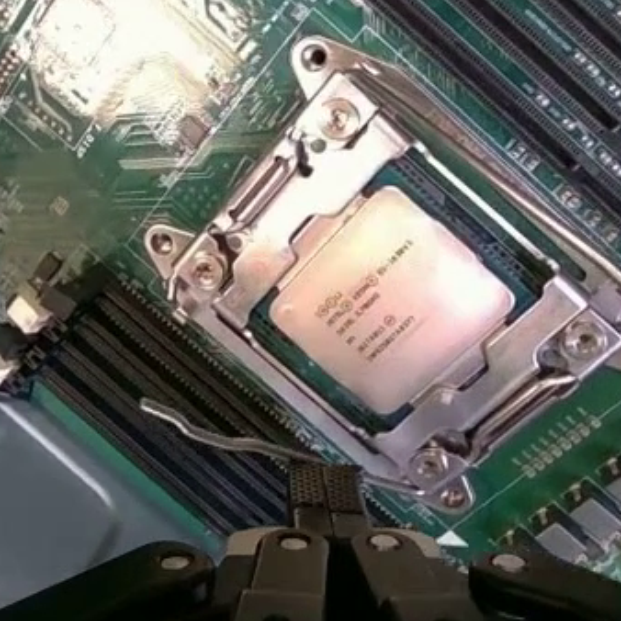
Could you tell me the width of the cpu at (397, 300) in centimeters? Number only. 3.8
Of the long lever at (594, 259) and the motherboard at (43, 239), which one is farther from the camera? motherboard
